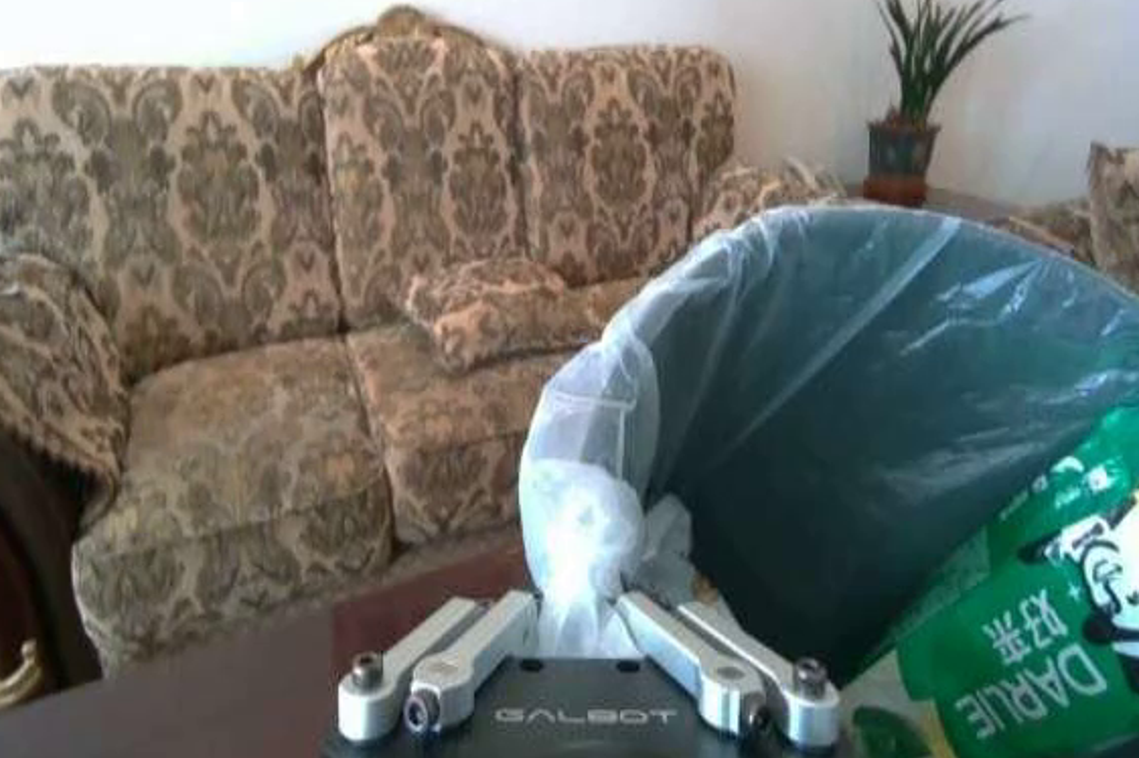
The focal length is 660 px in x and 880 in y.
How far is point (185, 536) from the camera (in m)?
1.118
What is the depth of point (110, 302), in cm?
152.1
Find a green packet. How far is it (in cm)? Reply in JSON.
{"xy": [1030, 653], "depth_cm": 24.3}
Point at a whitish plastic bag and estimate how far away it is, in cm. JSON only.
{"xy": [844, 380], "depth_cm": 27.5}
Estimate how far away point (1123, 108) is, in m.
2.661
